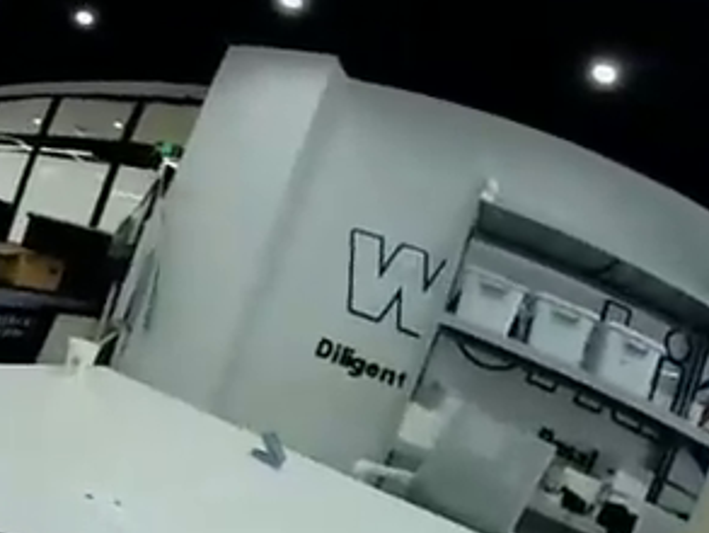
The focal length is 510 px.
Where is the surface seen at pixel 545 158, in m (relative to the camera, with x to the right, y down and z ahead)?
(1.135, -0.682, 2.847)

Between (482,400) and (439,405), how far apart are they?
1.961 feet

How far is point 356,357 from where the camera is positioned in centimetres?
275.9

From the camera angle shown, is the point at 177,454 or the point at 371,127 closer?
the point at 177,454

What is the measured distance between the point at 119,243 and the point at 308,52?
1.599m

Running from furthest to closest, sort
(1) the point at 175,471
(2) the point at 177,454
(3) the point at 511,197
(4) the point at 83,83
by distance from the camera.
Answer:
1. (4) the point at 83,83
2. (3) the point at 511,197
3. (2) the point at 177,454
4. (1) the point at 175,471

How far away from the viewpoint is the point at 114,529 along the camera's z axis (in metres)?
0.433

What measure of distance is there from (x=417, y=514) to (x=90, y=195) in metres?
3.814

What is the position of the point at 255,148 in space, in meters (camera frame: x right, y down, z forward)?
(-0.525, -0.680, 2.825)

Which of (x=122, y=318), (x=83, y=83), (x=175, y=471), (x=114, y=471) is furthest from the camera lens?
(x=83, y=83)

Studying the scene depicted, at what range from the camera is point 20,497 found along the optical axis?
405mm

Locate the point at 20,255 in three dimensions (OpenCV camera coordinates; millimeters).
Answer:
(-1539, -134, 2050)

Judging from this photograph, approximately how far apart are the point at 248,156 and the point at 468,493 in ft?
6.795

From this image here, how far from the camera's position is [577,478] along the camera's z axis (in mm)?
2091

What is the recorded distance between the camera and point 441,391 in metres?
2.399

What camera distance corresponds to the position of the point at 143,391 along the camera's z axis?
107.4 cm

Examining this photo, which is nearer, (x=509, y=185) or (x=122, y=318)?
(x=122, y=318)

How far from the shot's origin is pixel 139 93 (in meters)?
3.891

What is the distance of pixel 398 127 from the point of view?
9.900ft

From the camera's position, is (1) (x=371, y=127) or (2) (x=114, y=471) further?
(1) (x=371, y=127)

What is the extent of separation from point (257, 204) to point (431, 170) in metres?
1.007

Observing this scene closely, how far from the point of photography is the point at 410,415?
81.54 inches

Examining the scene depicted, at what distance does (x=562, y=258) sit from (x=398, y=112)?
127.2 centimetres
